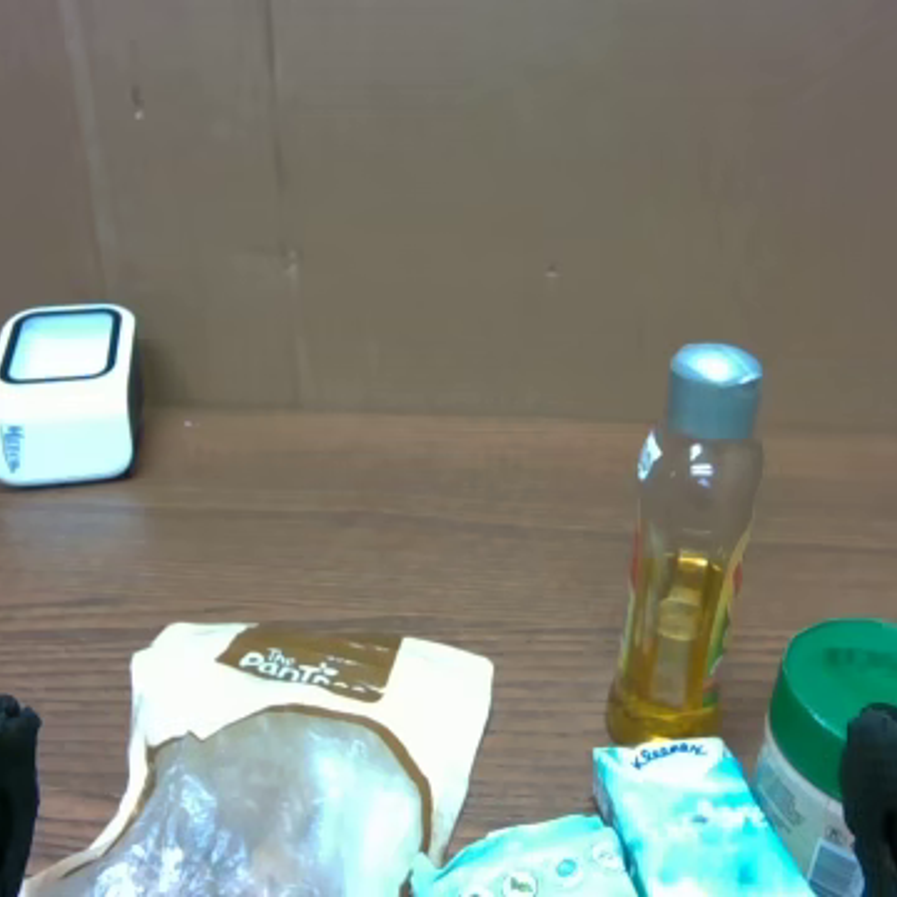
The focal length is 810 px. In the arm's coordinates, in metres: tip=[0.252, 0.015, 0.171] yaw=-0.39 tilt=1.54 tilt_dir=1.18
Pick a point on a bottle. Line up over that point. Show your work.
Bottle: at (698, 472)
Going straight down, the gripper lands: below the picture
Error right in the picture ~ 0.082 m
Error up in the picture ~ 0.176 m
Picture right, in the arm's axes = (cos(yaw), sin(yaw)) = (cos(-0.39), sin(-0.39)) = (0.925, -0.380)
Picture up, in the arm's axes = (-sin(yaw), cos(yaw)) = (0.380, 0.925)
Move = error right * picture right + error up * picture up = 0.082 * (0.925, -0.380) + 0.176 * (0.380, 0.925) = (0.143, 0.132) m
Goal = tip + move = (0.252, 0.015) + (0.143, 0.132) = (0.395, 0.147) m
Length of the move = sqrt(0.143**2 + 0.132**2) = 0.195 m
Lined up before moving (within 0.02 m)? 0.195 >= 0.02, so no
